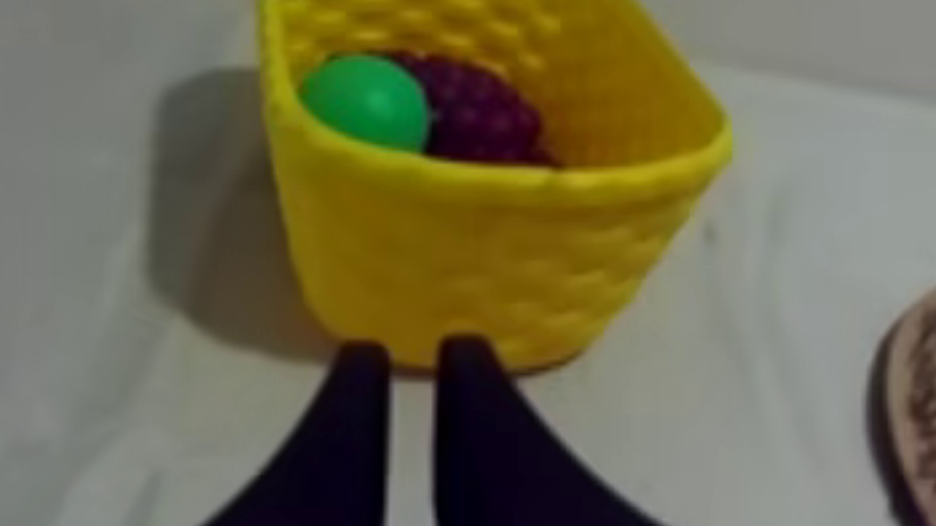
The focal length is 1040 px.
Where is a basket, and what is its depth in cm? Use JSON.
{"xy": [441, 248], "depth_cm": 37.9}
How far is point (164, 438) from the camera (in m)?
0.373
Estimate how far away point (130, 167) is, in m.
0.524
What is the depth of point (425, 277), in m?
0.390
